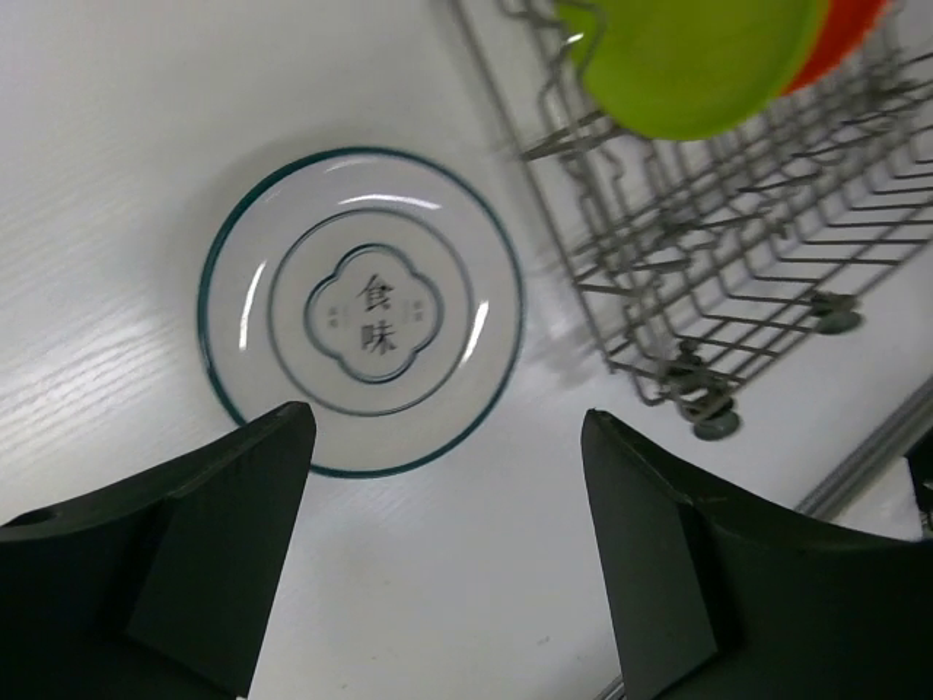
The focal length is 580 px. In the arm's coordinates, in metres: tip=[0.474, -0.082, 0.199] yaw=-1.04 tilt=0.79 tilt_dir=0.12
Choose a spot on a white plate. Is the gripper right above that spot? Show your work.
White plate: at (362, 309)
Going straight down, the gripper lands at: (334, 333)
Error right in the picture: about 0.016 m
Error up in the picture: about 0.013 m
Picture right, in the arm's axes = (cos(yaw), sin(yaw)) = (cos(-1.04), sin(-1.04)) = (0.506, -0.862)
Picture up, in the arm's axes = (-sin(yaw), cos(yaw)) = (0.862, 0.506)
Move = error right * picture right + error up * picture up = 0.016 * (0.506, -0.862) + 0.013 * (0.862, 0.506) = (0.019, -0.007) m
Target = tip + move = (0.474, -0.082) + (0.019, -0.007) = (0.493, -0.089) m
Distance to move = sqrt(0.019^2 + (-0.007)^2) = 0.02025 m
Lined up (within 0.02 m)? 0.02025 >= 0.02, so no
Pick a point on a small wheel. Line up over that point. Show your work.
Small wheel: at (710, 420)
Going straight down, the gripper lands at: (334, 333)
Error right in the picture: about 0.210 m
Error up in the picture: about -0.054 m
Picture right, in the arm's axes = (cos(yaw), sin(yaw)) = (cos(-1.04), sin(-1.04)) = (0.506, -0.862)
Picture up, in the arm's axes = (-sin(yaw), cos(yaw)) = (0.862, 0.506)
Move = error right * picture right + error up * picture up = 0.210 * (0.506, -0.862) + (-0.054) * (0.862, 0.506) = (0.060, -0.208) m
Target = tip + move = (0.474, -0.082) + (0.060, -0.208) = (0.534, -0.290) m
Distance to move = sqrt(0.060^2 + (-0.208)^2) = 0.216 m
Lined up already (within 0.02 m)? 0.216 >= 0.02, so no
